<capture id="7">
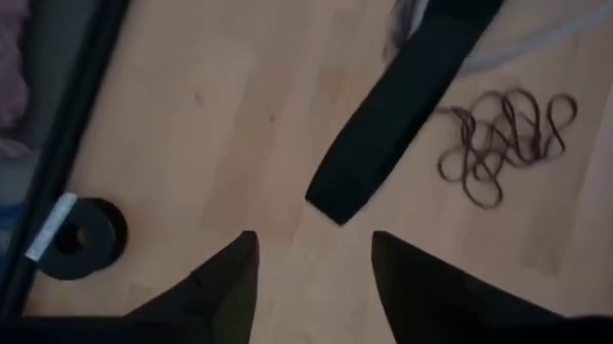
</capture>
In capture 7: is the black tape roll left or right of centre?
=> Left.
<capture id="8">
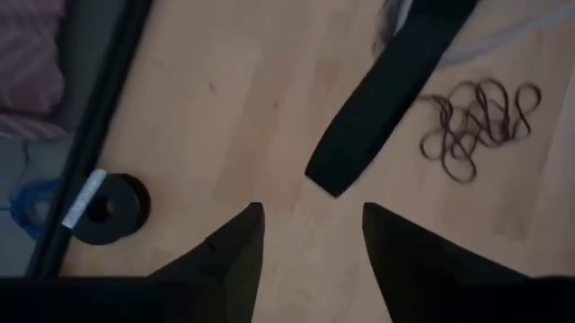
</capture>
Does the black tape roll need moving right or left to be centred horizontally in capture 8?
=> Right.
